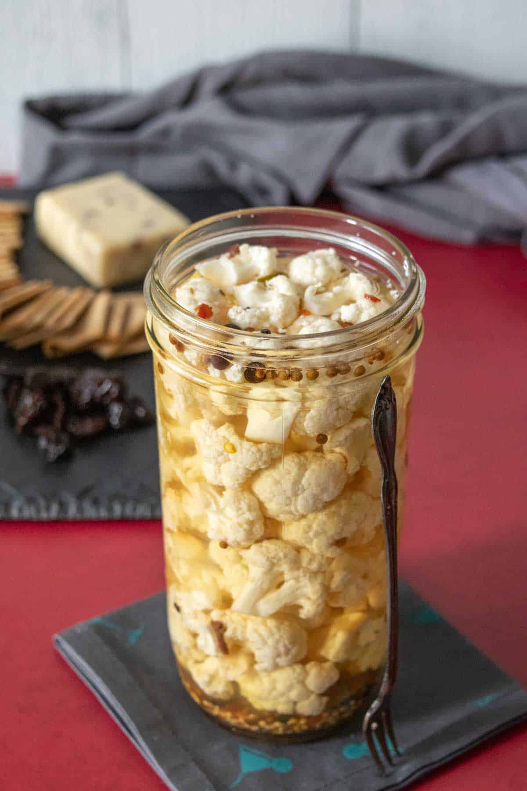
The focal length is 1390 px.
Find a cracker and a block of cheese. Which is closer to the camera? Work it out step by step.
Cracker: pixel (58, 318), depth ≈ 72.9 cm
Block of cheese: pixel (106, 226), depth ≈ 81.1 cm
Comparison: 72.9 < 81.1
Closer to the camera: cracker
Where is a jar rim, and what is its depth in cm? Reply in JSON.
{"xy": [281, 342], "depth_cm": 40.9}
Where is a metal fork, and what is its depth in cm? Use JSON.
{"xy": [388, 506], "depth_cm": 43.7}
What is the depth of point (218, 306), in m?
0.442
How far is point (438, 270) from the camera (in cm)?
80.5
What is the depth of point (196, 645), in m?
0.479
